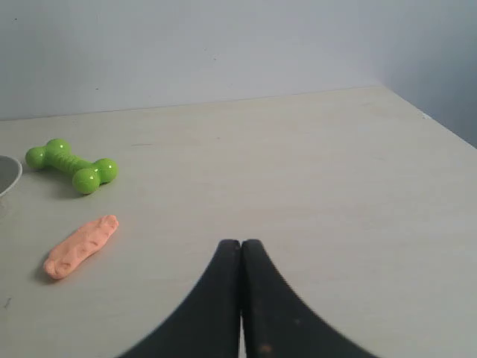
Prompt: The clay @ (80, 247) right of the gripper?
(1) No
(2) Yes
Response: 1

Prompt: What is the depth value of the clay @ (80, 247)?
(1) 21.1 centimeters
(2) 36.5 centimeters
Response: 2

